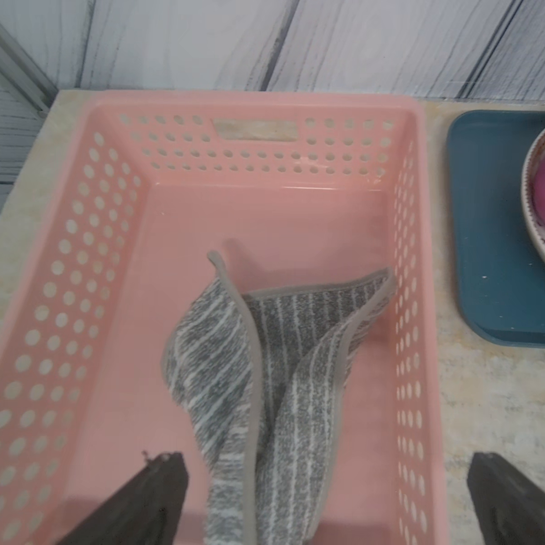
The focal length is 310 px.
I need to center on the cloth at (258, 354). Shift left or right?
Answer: Left.
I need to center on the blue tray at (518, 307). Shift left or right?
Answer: Right.
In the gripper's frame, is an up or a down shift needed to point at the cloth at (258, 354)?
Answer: Down.
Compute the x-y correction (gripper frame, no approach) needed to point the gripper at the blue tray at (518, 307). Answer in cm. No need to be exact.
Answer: 16 cm to the right, 4 cm down.
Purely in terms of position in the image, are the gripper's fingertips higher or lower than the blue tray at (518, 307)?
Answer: Lower.
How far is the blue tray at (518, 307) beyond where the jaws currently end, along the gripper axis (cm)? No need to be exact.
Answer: 15 cm.
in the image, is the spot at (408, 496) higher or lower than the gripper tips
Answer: Lower.
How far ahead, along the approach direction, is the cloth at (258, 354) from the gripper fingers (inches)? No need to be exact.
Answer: 4 in.
